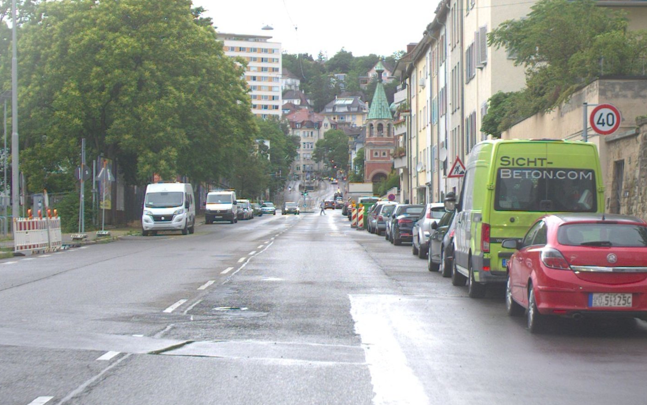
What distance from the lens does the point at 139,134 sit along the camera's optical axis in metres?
77.5

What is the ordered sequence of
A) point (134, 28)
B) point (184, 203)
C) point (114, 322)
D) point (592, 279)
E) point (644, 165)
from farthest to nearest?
point (134, 28), point (184, 203), point (644, 165), point (114, 322), point (592, 279)

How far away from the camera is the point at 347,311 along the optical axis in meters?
21.1

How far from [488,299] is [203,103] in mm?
56930

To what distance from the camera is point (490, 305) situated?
73.6 ft

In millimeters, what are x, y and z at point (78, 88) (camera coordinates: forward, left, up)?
(77496, 11984, 5535)

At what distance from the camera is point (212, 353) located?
15.5 metres

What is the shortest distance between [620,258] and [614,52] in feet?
81.5

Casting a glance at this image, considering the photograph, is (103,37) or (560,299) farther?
(103,37)

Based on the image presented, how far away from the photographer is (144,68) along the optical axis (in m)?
78.1

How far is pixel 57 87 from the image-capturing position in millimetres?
77805

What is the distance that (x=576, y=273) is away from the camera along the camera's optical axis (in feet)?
58.5

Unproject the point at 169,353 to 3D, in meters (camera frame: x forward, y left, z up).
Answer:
(15.37, 1.49, -1.46)

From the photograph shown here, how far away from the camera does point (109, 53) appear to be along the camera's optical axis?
7691cm

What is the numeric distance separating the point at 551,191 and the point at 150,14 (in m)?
57.4

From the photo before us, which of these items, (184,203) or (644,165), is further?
(184,203)

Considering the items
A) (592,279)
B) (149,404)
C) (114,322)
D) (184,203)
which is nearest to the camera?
(149,404)

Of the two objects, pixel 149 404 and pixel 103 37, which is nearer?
pixel 149 404

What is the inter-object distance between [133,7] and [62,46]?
4014 mm

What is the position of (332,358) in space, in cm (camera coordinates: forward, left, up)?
(1499, -8, -146)

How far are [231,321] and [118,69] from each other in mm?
58756

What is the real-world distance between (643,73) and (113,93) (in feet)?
134

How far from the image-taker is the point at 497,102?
233 feet
